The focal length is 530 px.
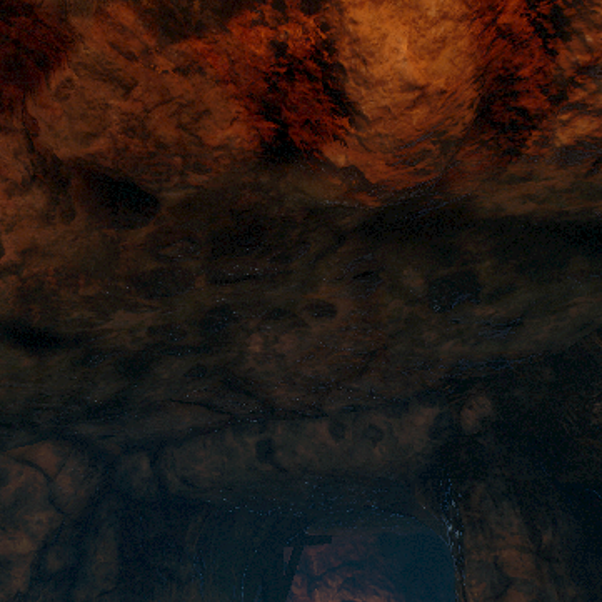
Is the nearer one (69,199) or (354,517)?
(69,199)

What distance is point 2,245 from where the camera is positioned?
3606 mm

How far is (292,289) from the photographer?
4.92 m

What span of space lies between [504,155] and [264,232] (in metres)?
1.66

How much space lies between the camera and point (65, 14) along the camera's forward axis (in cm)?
236

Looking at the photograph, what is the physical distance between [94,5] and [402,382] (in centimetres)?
583

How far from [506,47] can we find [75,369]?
467cm

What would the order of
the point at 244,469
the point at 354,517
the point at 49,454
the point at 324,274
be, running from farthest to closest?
the point at 354,517 > the point at 244,469 > the point at 49,454 > the point at 324,274

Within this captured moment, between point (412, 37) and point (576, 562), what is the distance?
267 inches

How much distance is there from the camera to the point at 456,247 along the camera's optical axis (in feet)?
15.1

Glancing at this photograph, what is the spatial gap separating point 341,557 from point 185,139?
1604cm

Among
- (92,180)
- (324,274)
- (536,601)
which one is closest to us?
(92,180)

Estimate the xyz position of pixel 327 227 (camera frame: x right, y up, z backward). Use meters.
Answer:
(0.18, 0.54, -4.07)

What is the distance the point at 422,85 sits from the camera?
2554 mm

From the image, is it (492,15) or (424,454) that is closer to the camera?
(492,15)

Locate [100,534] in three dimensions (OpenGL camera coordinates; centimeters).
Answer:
(-339, -395, -862)

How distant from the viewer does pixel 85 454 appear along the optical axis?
825 centimetres

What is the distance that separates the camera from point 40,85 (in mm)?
2604

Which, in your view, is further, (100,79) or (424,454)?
(424,454)

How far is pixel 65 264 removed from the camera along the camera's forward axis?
3808 millimetres

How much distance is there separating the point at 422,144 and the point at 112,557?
8.46 m

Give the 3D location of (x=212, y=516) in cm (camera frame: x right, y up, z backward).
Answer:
(-181, -434, -1047)

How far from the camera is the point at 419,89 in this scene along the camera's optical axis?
2564 millimetres
